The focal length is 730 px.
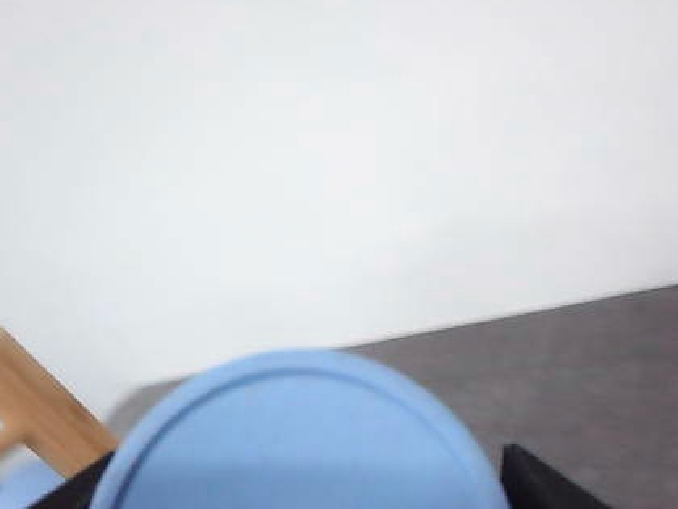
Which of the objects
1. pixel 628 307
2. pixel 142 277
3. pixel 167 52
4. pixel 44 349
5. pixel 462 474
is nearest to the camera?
pixel 462 474

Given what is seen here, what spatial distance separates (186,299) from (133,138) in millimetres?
221

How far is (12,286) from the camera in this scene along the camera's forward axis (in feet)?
3.347

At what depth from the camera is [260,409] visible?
0.315 ft

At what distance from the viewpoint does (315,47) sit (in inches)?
23.94

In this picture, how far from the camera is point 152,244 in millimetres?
845

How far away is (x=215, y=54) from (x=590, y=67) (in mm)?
311

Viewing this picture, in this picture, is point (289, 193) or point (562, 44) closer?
point (562, 44)

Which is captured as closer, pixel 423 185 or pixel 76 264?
pixel 423 185

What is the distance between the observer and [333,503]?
91 mm

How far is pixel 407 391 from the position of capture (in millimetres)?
95

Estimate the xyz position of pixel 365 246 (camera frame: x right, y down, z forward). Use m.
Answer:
(0.026, -0.008, 0.721)

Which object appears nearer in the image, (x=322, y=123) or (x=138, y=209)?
(x=322, y=123)

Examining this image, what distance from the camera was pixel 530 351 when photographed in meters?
0.641

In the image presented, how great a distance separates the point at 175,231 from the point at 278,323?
0.520 feet

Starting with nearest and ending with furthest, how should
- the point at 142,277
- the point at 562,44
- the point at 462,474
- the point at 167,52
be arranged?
the point at 462,474 < the point at 562,44 < the point at 167,52 < the point at 142,277

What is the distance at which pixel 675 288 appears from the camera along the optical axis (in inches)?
23.76

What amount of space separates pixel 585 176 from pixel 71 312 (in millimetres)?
714

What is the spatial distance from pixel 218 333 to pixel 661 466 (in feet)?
1.837

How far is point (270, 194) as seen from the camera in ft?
2.388

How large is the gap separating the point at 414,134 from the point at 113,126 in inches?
12.70

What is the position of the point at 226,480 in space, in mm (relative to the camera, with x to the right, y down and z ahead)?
(-15, 30, 93)

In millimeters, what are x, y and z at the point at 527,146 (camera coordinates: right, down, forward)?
(148, -85, 589)
